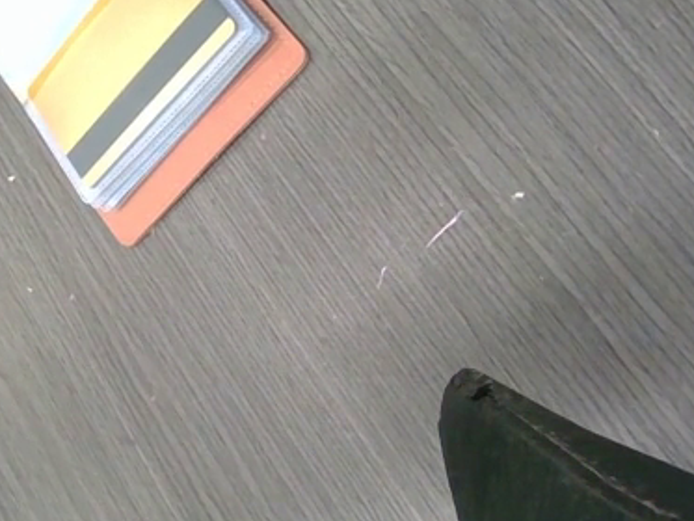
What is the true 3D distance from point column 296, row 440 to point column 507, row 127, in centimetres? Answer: 12.8 centimetres
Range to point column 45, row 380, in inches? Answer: 13.0 inches
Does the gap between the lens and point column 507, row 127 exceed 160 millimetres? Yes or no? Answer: yes
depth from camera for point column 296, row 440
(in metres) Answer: 0.290 metres
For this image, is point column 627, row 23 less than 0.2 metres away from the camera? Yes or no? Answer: no
